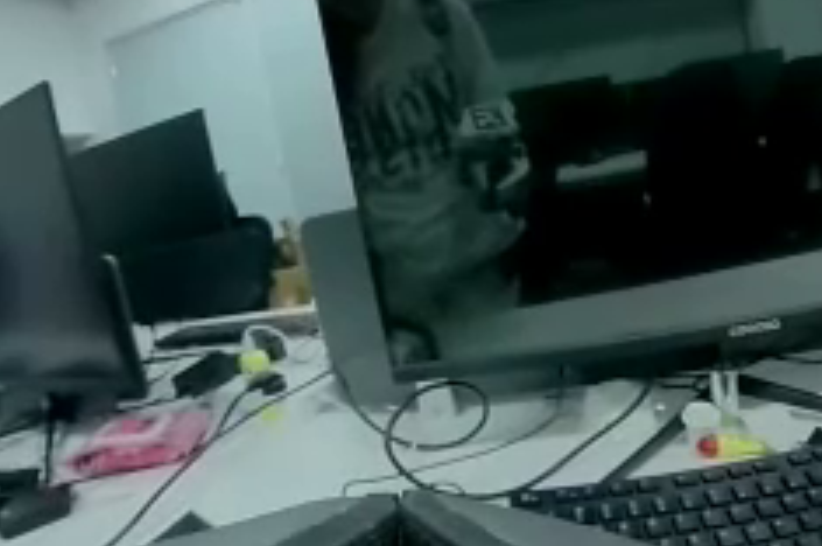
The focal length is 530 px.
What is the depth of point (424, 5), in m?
0.38
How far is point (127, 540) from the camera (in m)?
0.43
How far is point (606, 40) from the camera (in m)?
0.36
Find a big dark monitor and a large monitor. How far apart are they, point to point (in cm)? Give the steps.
Big dark monitor: at (152, 190), depth ≈ 95.3 cm
Large monitor: at (697, 117), depth ≈ 35.9 cm
Difference across the image ≈ 68.1 cm
Depth difference = 95.3 - 35.9 = 59.4 cm
Distance = √(difference across the image² + depth difference²) = √(68.1² + 59.4²) = 90.4 cm
